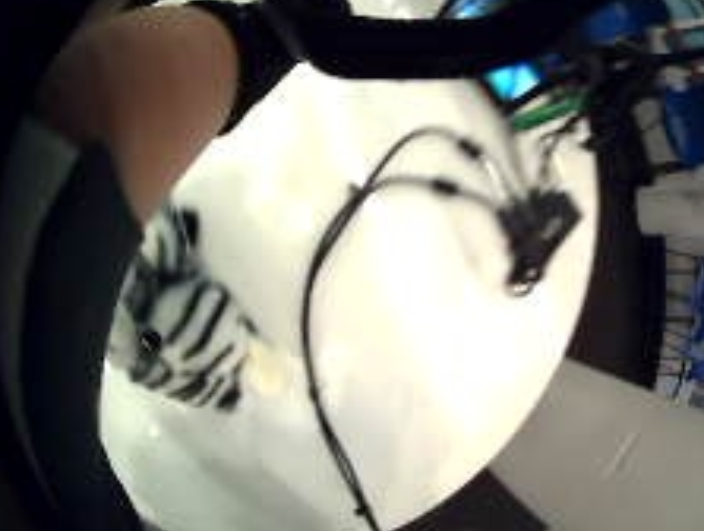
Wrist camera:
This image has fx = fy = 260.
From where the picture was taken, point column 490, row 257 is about 22 cm away.
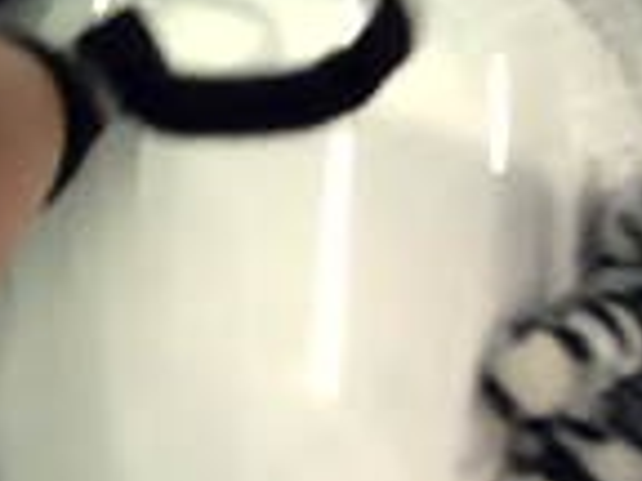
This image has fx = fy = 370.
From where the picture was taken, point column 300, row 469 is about 8 cm away.
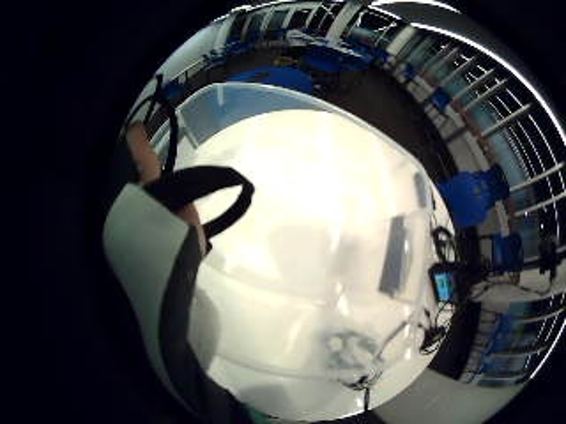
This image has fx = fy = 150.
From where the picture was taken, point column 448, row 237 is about 48 cm away.
